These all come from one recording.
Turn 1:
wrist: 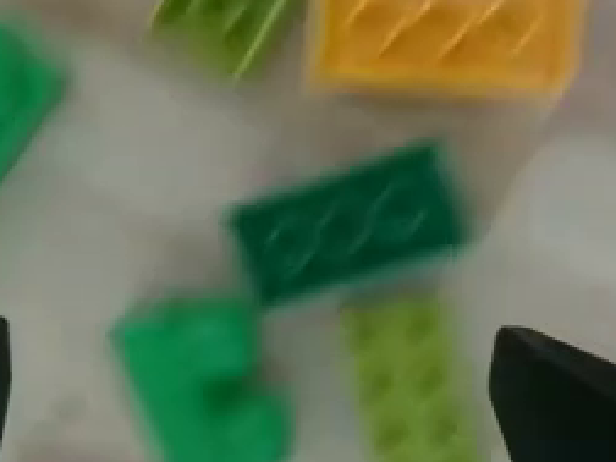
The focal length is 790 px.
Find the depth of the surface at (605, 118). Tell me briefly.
I'd estimate 23.1 cm.
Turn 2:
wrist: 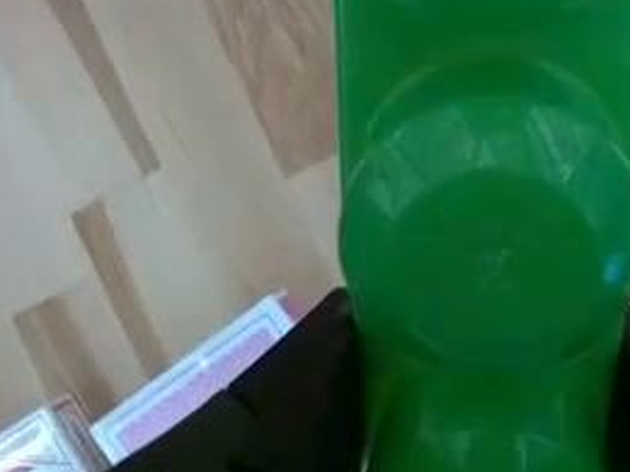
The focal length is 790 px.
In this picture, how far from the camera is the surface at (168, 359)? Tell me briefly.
Its depth is about 32.4 cm.
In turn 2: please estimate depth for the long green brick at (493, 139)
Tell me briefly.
Roughly 6.1 cm.
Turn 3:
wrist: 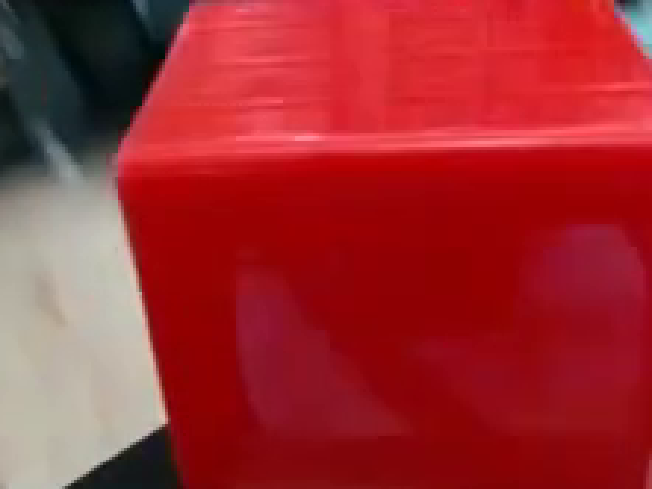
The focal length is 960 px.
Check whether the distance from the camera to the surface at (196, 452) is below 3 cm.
No.
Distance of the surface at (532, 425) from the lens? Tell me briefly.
About 7.1 cm from the camera.
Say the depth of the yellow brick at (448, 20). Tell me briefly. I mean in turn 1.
21.2 cm or so.
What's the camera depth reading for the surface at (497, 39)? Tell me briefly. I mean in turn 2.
6.7 cm or so.
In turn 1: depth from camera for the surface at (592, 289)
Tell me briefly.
24.1 cm or so.
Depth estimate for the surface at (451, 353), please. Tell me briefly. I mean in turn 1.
It's about 24.1 cm away.
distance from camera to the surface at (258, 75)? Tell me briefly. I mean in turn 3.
Close to 7.3 cm.
